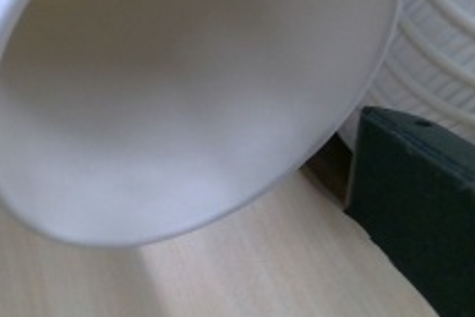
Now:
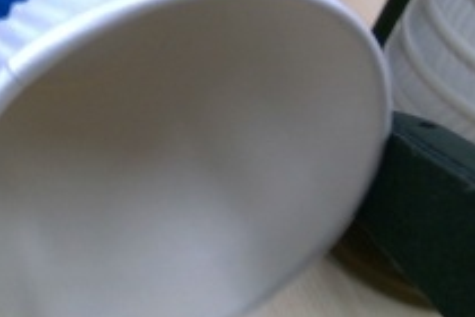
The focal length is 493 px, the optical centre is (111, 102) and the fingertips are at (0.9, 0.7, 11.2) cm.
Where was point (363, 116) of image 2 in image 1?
[373, 15]
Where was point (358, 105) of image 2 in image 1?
[370, 1]
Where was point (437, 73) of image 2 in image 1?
out of view
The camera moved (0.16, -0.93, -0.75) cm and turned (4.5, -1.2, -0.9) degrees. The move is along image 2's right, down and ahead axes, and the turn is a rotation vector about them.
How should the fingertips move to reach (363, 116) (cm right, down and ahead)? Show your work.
In image 1: (373, 15)
Lens distortion: small
With the camera's turn undone = (373, 15) rotated by (-4.5, 1.2, 0.9) degrees = (385, 58)
Shift in y = 58 − 116 = -58 px
Pixels from centre = 58 − 102 = -44 px
Depth = (focal length × move down − pixels from centre × move ahead) / shift = (493 × (-0.93) − (-44) × (-0.75)) / (-58) = (-458.49 − 33) / (-58) = -491.49 / (-58) = 8.5 cm
Right of the camera = (x − centre x) × depth / focal length = (363 − 111) × 8.5 / 493 = 4.3 cm
Down from the camera = (y − centre y) × depth / focal length = (116 − 102) × 8.5 / 493 = 0.2 cm
From the fingertips = (right, down, depth) − fingertips = (4.3, 0.2, 8.5) − (0.9, 0.7, 11.2) = (3.4, -0.5, -2.7) cm
If I closed now, would that point be between the fingertips? maybe
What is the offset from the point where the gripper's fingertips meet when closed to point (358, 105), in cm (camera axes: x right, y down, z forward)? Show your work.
In image 1: (370, 1)
Lens distortion: small
With the camera's turn undone = (370, 1) rotated by (-4.5, 1.2, 0.9) degrees = (381, 44)
Shift in y = 44 − 105 = -61 px
Pixels from centre = 44 − 102 = -58 px
Depth = (focal length × move down − pixels from centre × move ahead) / shift = (493 × (-0.93) − (-58) × (-0.75)) / (-61) = (-458.49 − 43.5) / (-61) = -501.99 / (-61) = 8.2 cm
Right of the camera = (x − centre x) × depth / focal length = (358 − 111) × 8.2 / 493 = 4.1 cm
Down from the camera = (y − centre y) × depth / focal length = (105 − 102) × 8.2 / 493 = 0.0 cm
From the fingertips = (right, down, depth) − fingertips = (4.1, 0.0, 8.2) − (0.9, 0.7, 11.2) = (3.2, -0.7, -3.0) cm
If I closed now, would that point be between the fingertips? maybe
